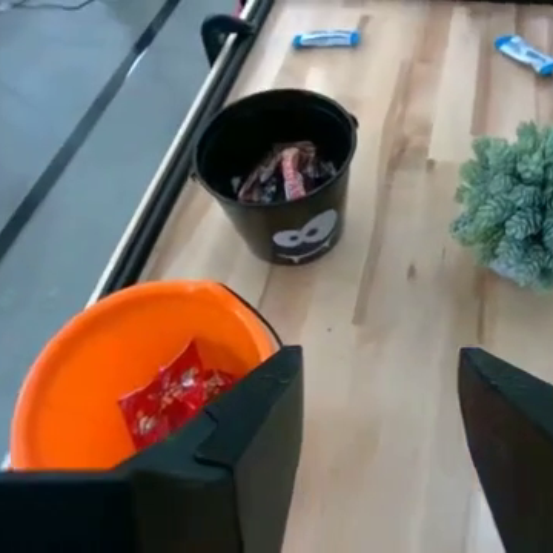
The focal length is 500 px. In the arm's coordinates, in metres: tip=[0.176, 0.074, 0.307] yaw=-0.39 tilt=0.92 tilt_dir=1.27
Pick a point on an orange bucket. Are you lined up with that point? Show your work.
Orange bucket: at (135, 386)
Where the gripper would land if lowered vertically: (400, 532)
Offset right in the picture: about -0.200 m
Offset up in the picture: about 0.098 m
Picture right, in the arm's axes = (cos(yaw), sin(yaw)) = (cos(-0.39), sin(-0.39)) = (0.925, -0.380)
Picture up, in the arm's axes = (-sin(yaw), cos(yaw)) = (0.380, 0.925)
Move = offset right * picture right + offset up * picture up = -0.200 * (0.925, -0.380) + 0.098 * (0.380, 0.925) = (-0.148, 0.167) m
Target = tip + move = (0.176, 0.074) + (-0.148, 0.167) = (0.028, 0.241) m
Distance to move = sqrt((-0.148)^2 + 0.167^2) = 0.223 m
Lined up (within 0.02 m)? 0.223 >= 0.02, so no
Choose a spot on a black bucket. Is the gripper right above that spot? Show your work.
Black bucket: at (275, 171)
Where the gripper would land if lowered vertically: (400, 532)
Offset right in the picture: about -0.102 m
Offset up in the picture: about 0.312 m
Picture right, in the arm's axes = (cos(yaw), sin(yaw)) = (cos(-0.39), sin(-0.39)) = (0.925, -0.380)
Picture up, in the arm's axes = (-sin(yaw), cos(yaw)) = (0.380, 0.925)
Move = offset right * picture right + offset up * picture up = -0.102 * (0.925, -0.380) + 0.312 * (0.380, 0.925) = (0.024, 0.327) m
Target = tip + move = (0.176, 0.074) + (0.024, 0.327) = (0.200, 0.401) m
Distance to move = sqrt(0.024^2 + 0.327^2) = 0.328 m
Lined up (within 0.02 m)? 0.328 >= 0.02, so no
